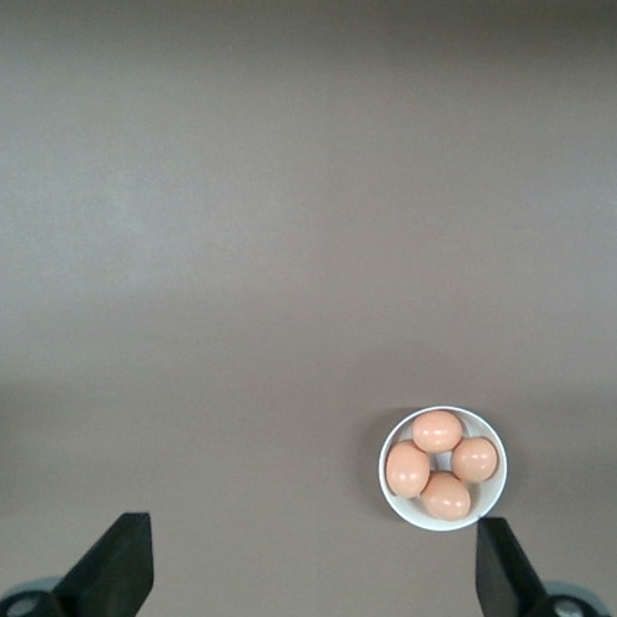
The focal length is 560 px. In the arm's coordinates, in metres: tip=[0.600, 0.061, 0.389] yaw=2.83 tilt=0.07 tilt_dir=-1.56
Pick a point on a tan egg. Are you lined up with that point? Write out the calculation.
Tan egg: at (445, 496)
Going straight down, the gripper lands at: (350, 367)
Offset right in the picture ≈ 0.088 m
Offset up in the picture ≈ -0.113 m
Picture right, in the arm's axes = (cos(yaw), sin(yaw)) = (cos(2.83), sin(2.83)) = (-0.952, 0.307)
Picture up, in the arm's axes = (-sin(yaw), cos(yaw)) = (-0.307, -0.952)
Move = offset right × picture right + offset up × picture up = 0.088 × (-0.952, 0.307) + (-0.113) × (-0.307, -0.952) = (-0.049, 0.135) m
Target = tip + move = (0.600, 0.061) + (-0.049, 0.135) = (0.551, 0.196) m
Length of the move = √((-0.049)² + 0.135²) = 0.144 m
Lined up (within 0.02 m)? 0.144 ≥ 0.02, so no
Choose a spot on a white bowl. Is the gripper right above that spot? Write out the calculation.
White bowl: at (484, 496)
Going straight down, the gripper lands at: (350, 367)
Offset right in the picture ≈ 0.127 m
Offset up in the picture ≈ -0.119 m
Picture right, in the arm's axes = (cos(yaw), sin(yaw)) = (cos(2.83), sin(2.83)) = (-0.952, 0.307)
Picture up, in the arm's axes = (-sin(yaw), cos(yaw)) = (-0.307, -0.952)
Move = offset right × picture right + offset up × picture up = 0.127 × (-0.952, 0.307) + (-0.119) × (-0.307, -0.952) = (-0.084, 0.152) m
Target = tip + move = (0.600, 0.061) + (-0.084, 0.152) = (0.516, 0.213) m
Length of the move = √((-0.084)² + 0.152²) = 0.174 m
Lined up (within 0.02 m)? 0.174 ≥ 0.02, so no
